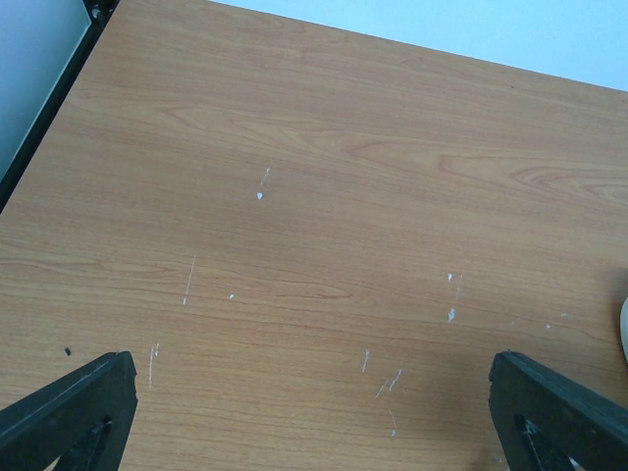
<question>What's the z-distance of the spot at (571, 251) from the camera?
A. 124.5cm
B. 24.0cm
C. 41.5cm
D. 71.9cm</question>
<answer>C</answer>
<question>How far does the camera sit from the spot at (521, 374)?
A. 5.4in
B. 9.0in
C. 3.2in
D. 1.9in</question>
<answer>C</answer>
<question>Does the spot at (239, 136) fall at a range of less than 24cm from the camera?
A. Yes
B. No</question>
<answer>B</answer>
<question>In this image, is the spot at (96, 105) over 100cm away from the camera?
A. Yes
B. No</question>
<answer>B</answer>
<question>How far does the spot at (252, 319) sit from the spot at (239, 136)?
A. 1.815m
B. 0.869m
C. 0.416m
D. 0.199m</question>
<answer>D</answer>
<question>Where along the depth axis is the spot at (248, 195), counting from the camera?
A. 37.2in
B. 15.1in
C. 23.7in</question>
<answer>B</answer>
